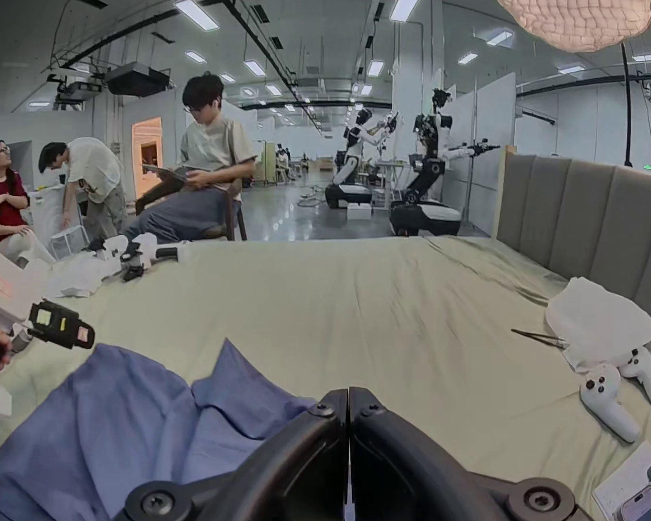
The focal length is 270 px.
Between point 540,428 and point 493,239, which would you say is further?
point 493,239

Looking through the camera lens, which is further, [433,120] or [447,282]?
[433,120]

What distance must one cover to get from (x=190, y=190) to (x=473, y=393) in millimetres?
1417

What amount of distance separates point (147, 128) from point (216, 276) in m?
7.63

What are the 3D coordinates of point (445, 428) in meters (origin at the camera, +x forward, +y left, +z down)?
(0.252, -0.134, 0.194)

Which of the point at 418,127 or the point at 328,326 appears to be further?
the point at 418,127

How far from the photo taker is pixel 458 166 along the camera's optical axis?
10.952 ft

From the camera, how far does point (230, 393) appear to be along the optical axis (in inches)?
12.35

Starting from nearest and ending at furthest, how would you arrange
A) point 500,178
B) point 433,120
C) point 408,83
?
point 500,178 < point 433,120 < point 408,83

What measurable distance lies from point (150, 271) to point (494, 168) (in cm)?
298.5

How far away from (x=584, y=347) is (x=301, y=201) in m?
4.60

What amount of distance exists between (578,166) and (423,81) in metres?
5.76

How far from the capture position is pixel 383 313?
1.611ft

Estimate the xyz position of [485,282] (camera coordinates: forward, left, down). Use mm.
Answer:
(589, -393, 51)

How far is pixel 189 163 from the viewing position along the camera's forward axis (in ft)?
4.61

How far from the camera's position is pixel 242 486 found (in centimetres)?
4.7

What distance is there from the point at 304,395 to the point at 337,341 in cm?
12.3

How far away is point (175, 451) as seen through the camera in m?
0.22

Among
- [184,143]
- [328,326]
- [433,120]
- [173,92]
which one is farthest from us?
[173,92]

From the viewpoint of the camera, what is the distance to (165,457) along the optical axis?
214mm

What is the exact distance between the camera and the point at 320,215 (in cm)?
369.6

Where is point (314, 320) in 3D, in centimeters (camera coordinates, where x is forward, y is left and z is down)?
(48.3, 2.1, 10.7)

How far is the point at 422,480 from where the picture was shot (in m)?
0.05
